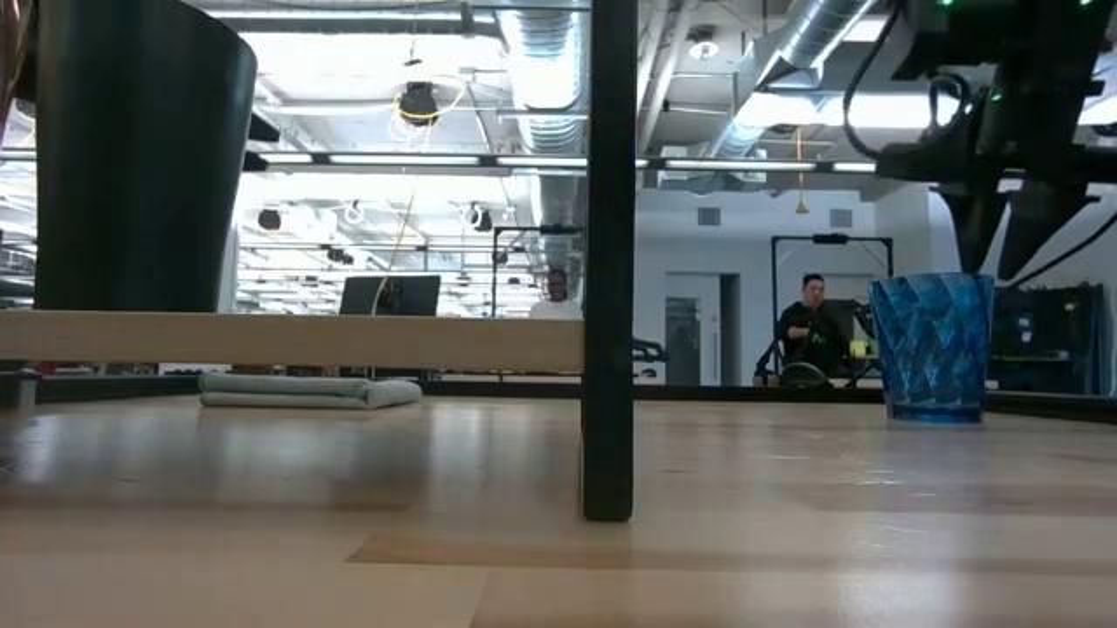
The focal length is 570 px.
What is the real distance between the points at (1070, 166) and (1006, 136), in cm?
6.4
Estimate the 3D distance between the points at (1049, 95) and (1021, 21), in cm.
5.6
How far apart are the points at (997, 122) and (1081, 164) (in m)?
0.076
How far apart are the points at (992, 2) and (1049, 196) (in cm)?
15.0
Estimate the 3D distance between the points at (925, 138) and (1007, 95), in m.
0.071
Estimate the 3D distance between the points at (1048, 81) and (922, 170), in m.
0.095
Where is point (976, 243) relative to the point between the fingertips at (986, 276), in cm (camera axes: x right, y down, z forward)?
-2.6, -2.4, -2.4
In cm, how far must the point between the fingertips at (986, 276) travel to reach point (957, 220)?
5.3
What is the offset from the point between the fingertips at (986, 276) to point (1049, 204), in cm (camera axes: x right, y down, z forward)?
2.1, -5.1, -3.4
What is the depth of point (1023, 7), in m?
0.397
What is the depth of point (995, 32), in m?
0.390
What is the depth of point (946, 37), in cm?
39.6
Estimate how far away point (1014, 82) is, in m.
0.405
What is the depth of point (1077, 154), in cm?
40.3
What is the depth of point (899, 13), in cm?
42.8
